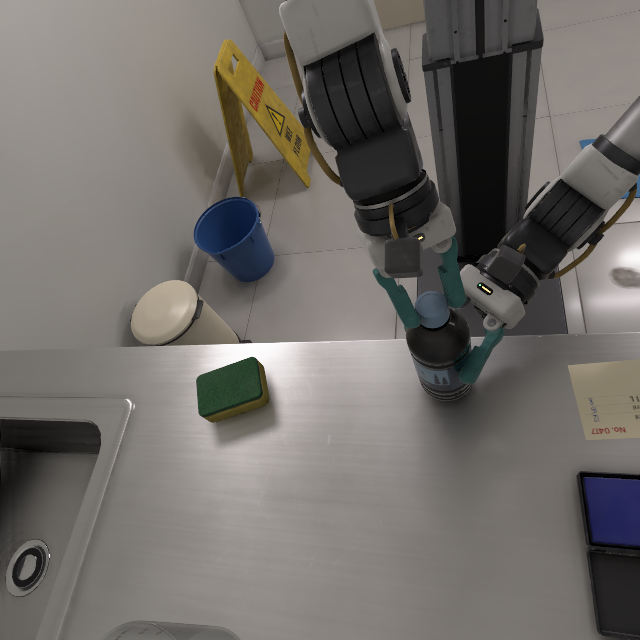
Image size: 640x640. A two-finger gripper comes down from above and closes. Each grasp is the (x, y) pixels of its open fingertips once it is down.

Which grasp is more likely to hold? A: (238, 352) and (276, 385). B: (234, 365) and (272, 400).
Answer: B

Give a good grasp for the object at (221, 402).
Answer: [[246, 416], [262, 360]]

